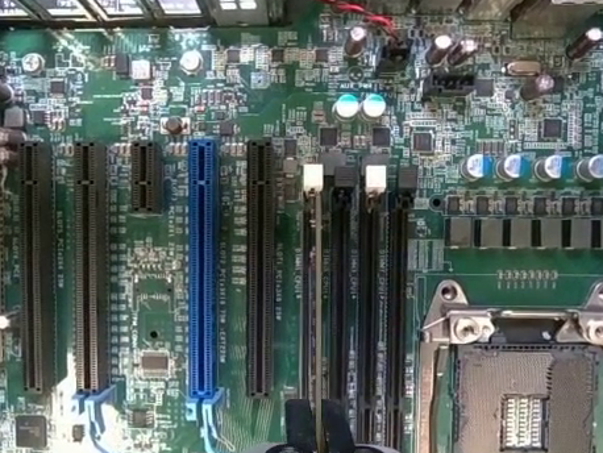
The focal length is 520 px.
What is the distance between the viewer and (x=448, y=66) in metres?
0.19

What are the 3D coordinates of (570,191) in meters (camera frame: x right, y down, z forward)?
(0.096, -0.012, 0.190)

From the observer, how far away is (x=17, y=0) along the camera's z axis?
0.556ft

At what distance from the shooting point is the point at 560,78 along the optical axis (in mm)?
190

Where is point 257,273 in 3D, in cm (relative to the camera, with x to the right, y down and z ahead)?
(-1.6, 1.7, 18.3)

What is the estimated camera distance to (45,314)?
0.591ft

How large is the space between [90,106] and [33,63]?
2.6 cm

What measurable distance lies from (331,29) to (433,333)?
0.12 metres

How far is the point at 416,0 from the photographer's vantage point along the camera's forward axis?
184mm

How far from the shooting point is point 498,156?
0.623 ft

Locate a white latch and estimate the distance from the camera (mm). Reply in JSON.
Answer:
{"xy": [314, 177], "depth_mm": 171}

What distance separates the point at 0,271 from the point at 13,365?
3.6cm

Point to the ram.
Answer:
(319,331)

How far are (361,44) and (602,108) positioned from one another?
0.09 meters

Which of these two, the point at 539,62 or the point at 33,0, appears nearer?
the point at 33,0

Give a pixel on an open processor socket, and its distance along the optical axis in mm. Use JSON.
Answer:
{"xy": [527, 397], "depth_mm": 186}

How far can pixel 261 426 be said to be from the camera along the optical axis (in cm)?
18.7

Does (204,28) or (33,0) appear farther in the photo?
(204,28)

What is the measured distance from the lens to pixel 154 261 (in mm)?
188
